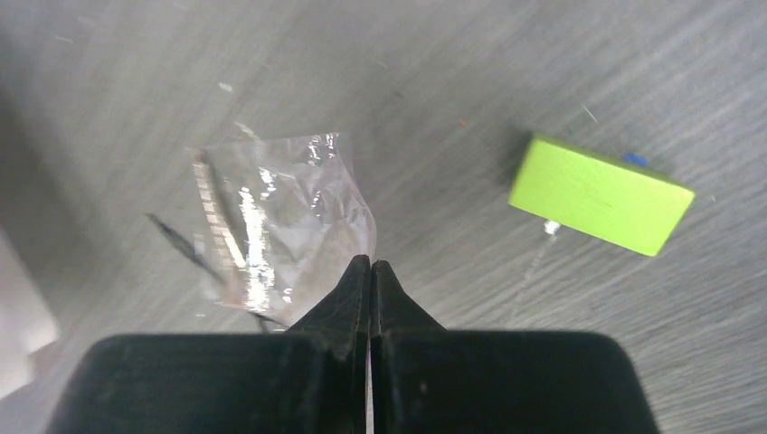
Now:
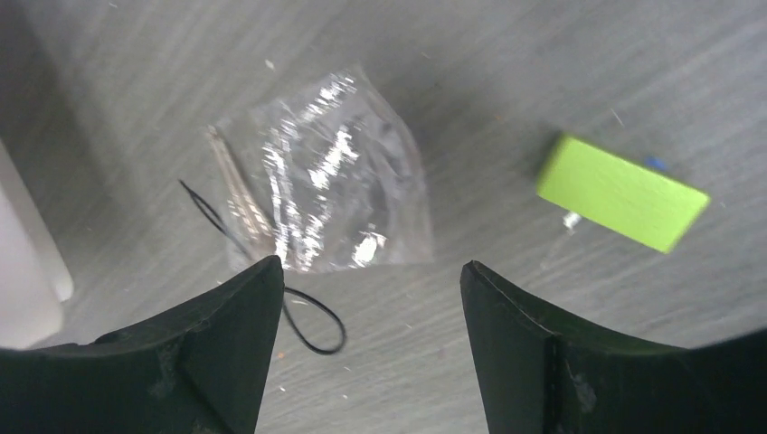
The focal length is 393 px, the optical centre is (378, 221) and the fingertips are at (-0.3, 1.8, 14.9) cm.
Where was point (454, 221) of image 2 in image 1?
[430, 235]
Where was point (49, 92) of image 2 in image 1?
[11, 134]
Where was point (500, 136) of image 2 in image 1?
[468, 142]
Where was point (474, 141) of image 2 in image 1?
[442, 150]
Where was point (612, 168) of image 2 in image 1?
[586, 169]
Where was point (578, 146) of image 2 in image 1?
[547, 149]
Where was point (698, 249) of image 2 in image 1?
[691, 247]
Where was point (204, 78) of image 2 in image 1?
[162, 107]
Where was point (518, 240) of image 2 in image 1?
[500, 251]
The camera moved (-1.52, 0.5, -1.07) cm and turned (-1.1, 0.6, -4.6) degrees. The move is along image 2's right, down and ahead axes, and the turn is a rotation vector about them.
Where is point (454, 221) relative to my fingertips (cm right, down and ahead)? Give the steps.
Match in image 1: (430, 235)
Lens distortion: small
Without the rotation = (430, 235) rotated by (1.1, -0.6, 4.6) degrees = (425, 231)
Parallax in x = 425 − 454 = -29 px
Pixels from centre = 425 − 378 = 47 px
Depth = (focal length × move right − pixels from centre × move ahead) ÷ parallax = (393 × (-1.52) − 47 × (-1.07)) ÷ (-29) = (-597.36 − (-50.29)) ÷ (-29) = -547.07 ÷ (-29) = 18.9 cm
Right of the camera = (x − centre x) × depth ÷ focal length = (454 − 378) × 18.9 ÷ 393 = 3.7 cm
Down from the camera = (y − centre y) × depth ÷ focal length = (221 − 221) × 18.9 ÷ 393 = 0.0 cm
From the fingertips = (right, down, depth) − fingertips = (3.7, 0.0, 18.9) − (-0.3, 1.8, 14.9) = (4.0, -1.8, 4.0) cm
Would the fingertips close on that exact spot? no
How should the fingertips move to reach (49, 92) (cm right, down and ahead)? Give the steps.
Match in image 1: (11, 134)
Lens distortion: small
Without the rotation = (11, 134) rotated by (1.1, -0.6, 4.6) degrees = (10, 95)
Parallax in x = 10 − 49 = -39 px
Pixels from centre = 10 − 378 = -368 px
Depth = (focal length × move right − pixels from centre × move ahead) ÷ parallax = (393 × (-1.52) − (-368) × (-1.07)) ÷ (-39) = (-597.36 − 393.76) ÷ (-39) = -991.12 ÷ (-39) = 25.4 cm
Right of the camera ≈ -21.6 cm
Down from the camera ≈ -8.5 cm
From the fingertips = (right, down, depth) − fingertips = (-21.6, -8.5, 25.4) − (-0.3, 1.8, 14.9) = (-21.3, -10.3, 10.5) cm
Would the fingertips close on that exact spot? no
